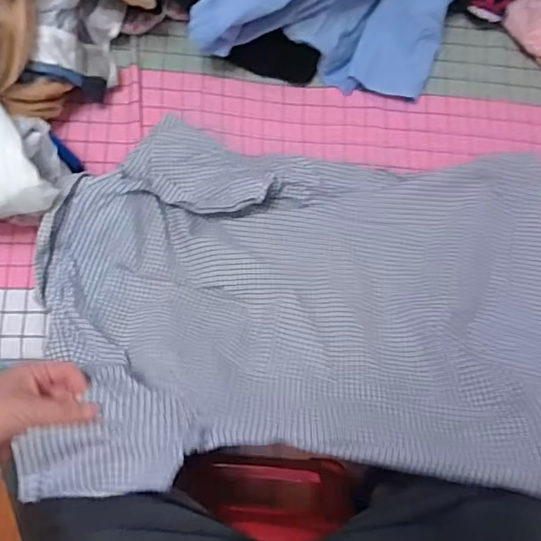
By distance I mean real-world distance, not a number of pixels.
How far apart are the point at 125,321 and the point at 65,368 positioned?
13.2 cm

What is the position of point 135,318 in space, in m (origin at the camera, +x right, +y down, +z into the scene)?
(-0.165, 0.060, 0.616)

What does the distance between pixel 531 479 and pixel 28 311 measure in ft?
2.053

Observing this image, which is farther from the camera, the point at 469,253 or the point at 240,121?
the point at 240,121

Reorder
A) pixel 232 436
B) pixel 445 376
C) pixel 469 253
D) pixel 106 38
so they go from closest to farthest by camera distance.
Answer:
pixel 232 436, pixel 445 376, pixel 469 253, pixel 106 38

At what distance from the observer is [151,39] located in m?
0.804

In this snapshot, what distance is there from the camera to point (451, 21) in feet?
2.775

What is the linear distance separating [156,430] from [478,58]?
731mm

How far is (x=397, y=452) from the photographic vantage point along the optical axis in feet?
1.647

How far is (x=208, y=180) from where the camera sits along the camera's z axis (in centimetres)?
70.9

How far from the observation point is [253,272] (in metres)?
0.677

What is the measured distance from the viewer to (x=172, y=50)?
805 millimetres

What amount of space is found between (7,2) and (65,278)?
1.100 ft

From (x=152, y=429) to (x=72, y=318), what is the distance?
0.692 ft

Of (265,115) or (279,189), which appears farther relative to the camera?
(265,115)

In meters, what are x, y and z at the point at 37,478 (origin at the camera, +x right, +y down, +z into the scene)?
(-0.210, 0.187, 0.444)

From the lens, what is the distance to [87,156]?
74.8 cm

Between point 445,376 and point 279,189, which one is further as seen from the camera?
point 279,189

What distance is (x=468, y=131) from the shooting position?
0.782m

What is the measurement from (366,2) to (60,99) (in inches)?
18.19

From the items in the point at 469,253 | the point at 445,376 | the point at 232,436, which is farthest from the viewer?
the point at 469,253

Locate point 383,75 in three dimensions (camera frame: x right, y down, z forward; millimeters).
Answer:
(166, -287, 775)

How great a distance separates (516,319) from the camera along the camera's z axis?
2.166 ft
